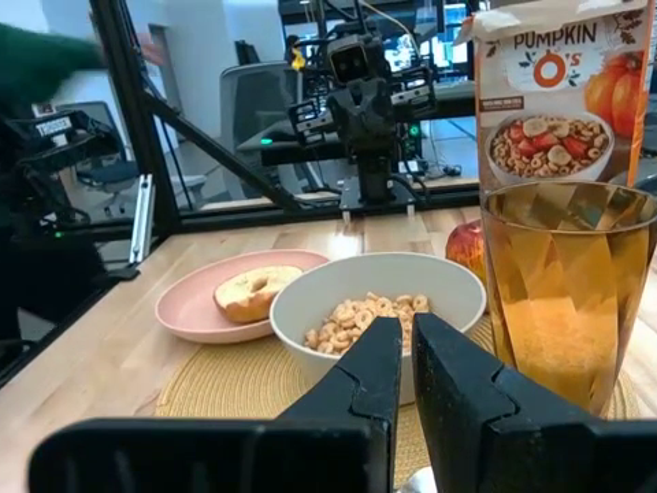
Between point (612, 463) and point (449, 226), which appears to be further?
point (449, 226)

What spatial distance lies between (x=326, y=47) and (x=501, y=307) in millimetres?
460

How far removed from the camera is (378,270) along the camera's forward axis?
0.426 meters

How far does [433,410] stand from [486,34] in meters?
0.607

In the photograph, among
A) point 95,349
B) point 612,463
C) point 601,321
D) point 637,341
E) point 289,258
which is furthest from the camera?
point 289,258

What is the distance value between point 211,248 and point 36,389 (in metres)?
0.321

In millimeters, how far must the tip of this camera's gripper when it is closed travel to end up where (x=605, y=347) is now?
173

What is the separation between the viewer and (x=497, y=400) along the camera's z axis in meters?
0.060

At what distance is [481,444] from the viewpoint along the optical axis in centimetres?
5.5

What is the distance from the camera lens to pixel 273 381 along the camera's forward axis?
37.7 centimetres

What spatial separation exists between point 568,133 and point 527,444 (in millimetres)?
596

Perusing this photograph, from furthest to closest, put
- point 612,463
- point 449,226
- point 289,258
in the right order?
point 449,226 > point 289,258 > point 612,463

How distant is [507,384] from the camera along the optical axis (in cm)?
6.5

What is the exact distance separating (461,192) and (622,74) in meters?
0.322

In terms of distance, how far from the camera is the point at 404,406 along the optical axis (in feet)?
0.270

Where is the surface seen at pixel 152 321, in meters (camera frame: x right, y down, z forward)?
(-0.195, 0.083, 0.511)

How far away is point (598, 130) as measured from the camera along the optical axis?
50.9 cm

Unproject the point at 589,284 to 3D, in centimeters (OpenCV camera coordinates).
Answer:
(12.6, 1.8, 20.3)

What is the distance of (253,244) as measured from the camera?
69.9cm

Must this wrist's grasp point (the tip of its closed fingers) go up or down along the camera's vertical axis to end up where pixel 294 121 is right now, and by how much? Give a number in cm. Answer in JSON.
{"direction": "up", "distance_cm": 18.3}

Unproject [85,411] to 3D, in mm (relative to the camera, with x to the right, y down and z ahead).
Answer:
(-199, 136, 381)

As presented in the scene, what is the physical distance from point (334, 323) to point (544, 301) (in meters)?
0.208

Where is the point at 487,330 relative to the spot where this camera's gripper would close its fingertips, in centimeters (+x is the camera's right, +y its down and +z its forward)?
(12.5, 5.7, 28.3)

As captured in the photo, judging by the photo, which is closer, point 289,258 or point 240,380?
point 240,380

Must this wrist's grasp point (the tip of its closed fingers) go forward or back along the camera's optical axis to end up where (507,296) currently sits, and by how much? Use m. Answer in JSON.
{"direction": "forward", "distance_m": 0.129}

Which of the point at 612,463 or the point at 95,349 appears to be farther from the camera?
the point at 95,349

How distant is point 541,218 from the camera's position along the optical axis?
0.270 metres
